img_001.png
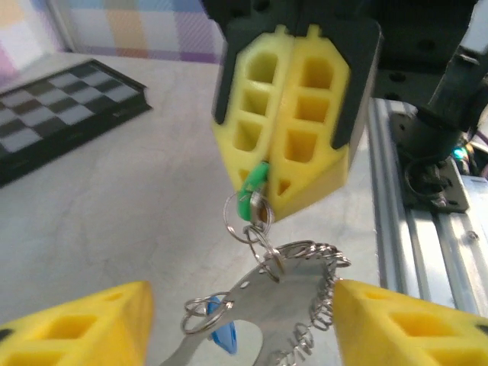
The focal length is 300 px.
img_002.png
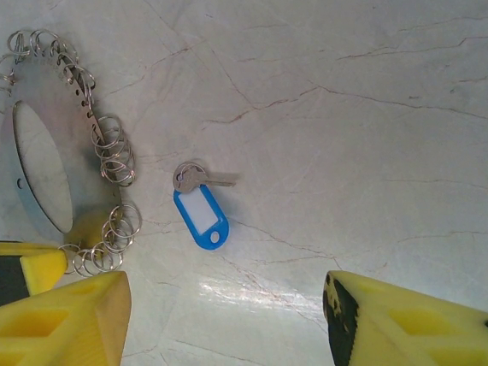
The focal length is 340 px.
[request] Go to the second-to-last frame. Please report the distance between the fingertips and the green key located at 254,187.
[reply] Approx. 36 mm
